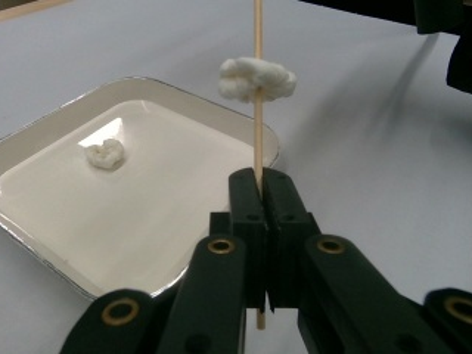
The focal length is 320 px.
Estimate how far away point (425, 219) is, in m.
0.19
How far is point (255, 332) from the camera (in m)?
0.14
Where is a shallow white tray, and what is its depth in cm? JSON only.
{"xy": [112, 224], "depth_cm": 18.0}
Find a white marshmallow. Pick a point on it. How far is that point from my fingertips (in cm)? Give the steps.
Where the fingertips would meet: at (251, 198), depth ≈ 11.4 cm
White marshmallow: at (105, 154), depth ≈ 20.5 cm
Ahead = object depth - fingertip depth = 20.5 - 11.4 = 9.1 cm
Right of the fingertips ≈ -8.6 cm
Down from the fingertips ≈ -2.2 cm
Straight-line distance = sqrt(ahead^2 + right^2 + down^2) = sqrt(9.1^2 + (-8.6)^2 + (-2.2)^2) = 12.7 cm
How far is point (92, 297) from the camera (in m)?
0.13
